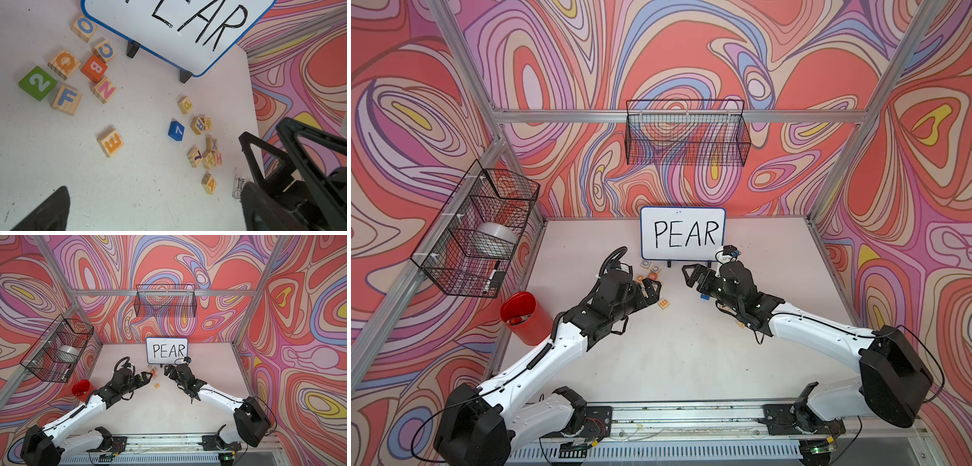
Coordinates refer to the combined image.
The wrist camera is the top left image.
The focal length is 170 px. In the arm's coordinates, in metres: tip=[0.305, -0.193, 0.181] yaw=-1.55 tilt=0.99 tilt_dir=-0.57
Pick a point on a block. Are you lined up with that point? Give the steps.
Block: at (208, 184)
Where the gripper would land if lowered straight down: (67, 173)
Offset right in the image ~ 0.299 m
Offset up in the image ~ -0.037 m
Image right, in the arm's axes = (cos(yaw), sin(yaw)) = (cos(-1.55), sin(-1.55)) = (0.021, -1.000)
Image up, in the arm's axes = (-sin(yaw), cos(yaw)) = (1.000, 0.021)
Move = offset right * image right + offset up * image up = 0.299 * (0.021, -1.000) + (-0.037) * (1.000, 0.021) = (-0.031, -0.300) m
New position = tip + move = (0.305, -0.193) + (-0.031, -0.300) = (0.274, -0.493) m
Distance to move = sqrt((-0.031)**2 + (-0.300)**2) = 0.302 m
Lined up (within 0.02 m)? 0.302 >= 0.02, so no
